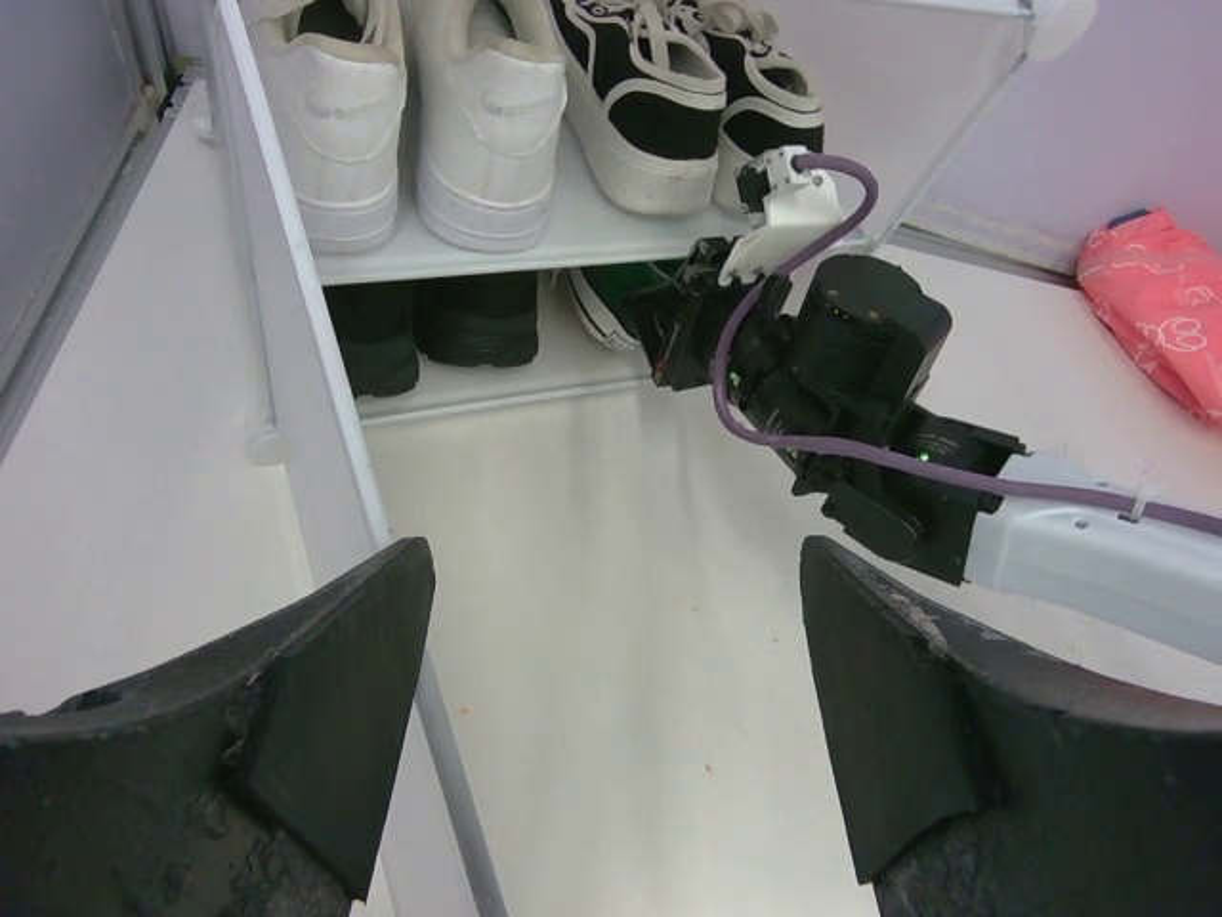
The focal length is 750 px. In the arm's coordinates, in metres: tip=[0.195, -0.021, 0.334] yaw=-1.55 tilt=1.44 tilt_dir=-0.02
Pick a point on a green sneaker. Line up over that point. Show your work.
Green sneaker: pixel (615, 302)
Where the gripper would land: (452, 787)
Error right in the image ≈ 0.074 m
Error up in the image ≈ 0.317 m
Image right, in the arm's axes = (cos(yaw), sin(yaw)) = (cos(-1.55), sin(-1.55)) = (0.021, -1.000)
Image up, in the arm's axes = (-sin(yaw), cos(yaw)) = (1.000, 0.021)
Move = error right × image right + error up × image up = 0.074 × (0.021, -1.000) + 0.317 × (1.000, 0.021) = (0.319, -0.067) m
Goal = tip + move = (0.195, -0.021) + (0.319, -0.067) = (0.514, -0.088) m
Length of the move = √(0.319² + (-0.067)²) = 0.326 m
Lined up to begin with (within 0.02 m)? 0.326 ≥ 0.02, so no
